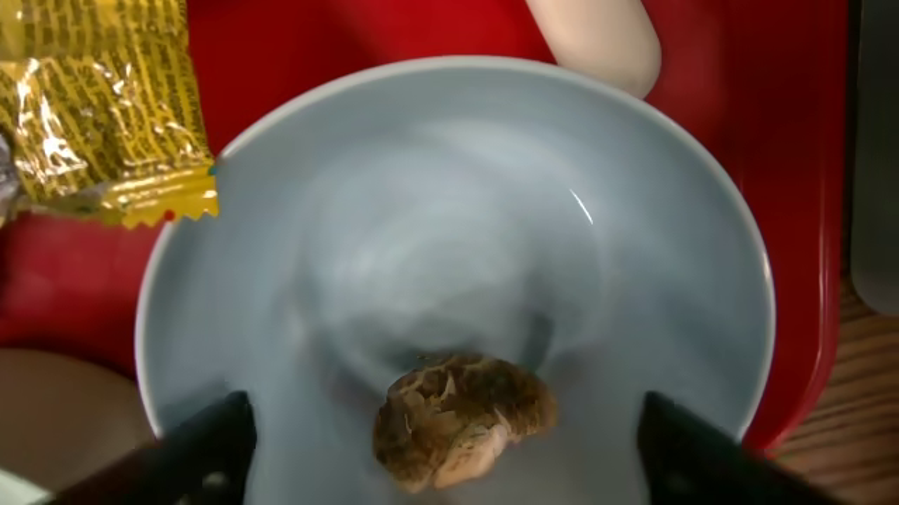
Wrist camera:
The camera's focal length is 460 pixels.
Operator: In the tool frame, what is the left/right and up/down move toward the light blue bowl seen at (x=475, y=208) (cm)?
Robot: That's 0.8 cm to the right and 2.9 cm up.
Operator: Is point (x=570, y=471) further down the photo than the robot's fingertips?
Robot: Yes.
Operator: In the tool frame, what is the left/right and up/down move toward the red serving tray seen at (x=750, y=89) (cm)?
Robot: That's 7.7 cm to the right and 6.0 cm up.
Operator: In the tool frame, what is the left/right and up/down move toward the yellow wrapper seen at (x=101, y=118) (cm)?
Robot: That's 4.8 cm to the left and 6.1 cm up.
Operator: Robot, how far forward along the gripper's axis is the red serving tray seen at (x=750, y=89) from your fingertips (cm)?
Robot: Close to 5.0 cm.
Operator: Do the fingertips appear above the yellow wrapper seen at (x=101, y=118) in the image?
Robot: No.
